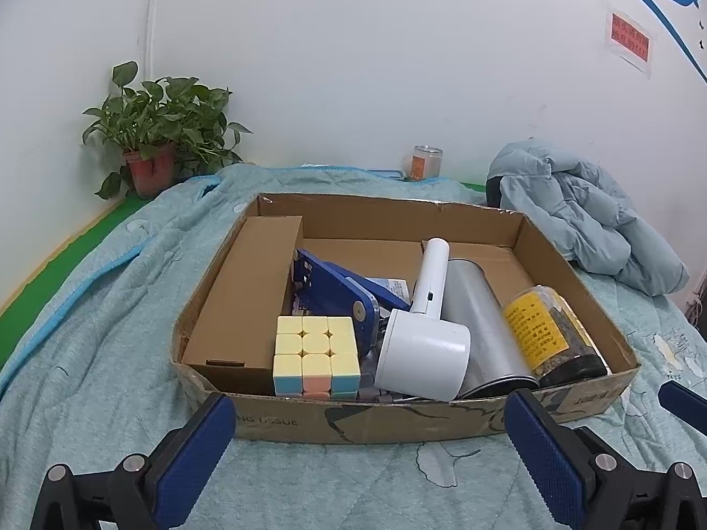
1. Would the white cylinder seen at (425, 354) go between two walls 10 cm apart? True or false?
true
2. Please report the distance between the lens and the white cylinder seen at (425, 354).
Depth: 21.1 cm.
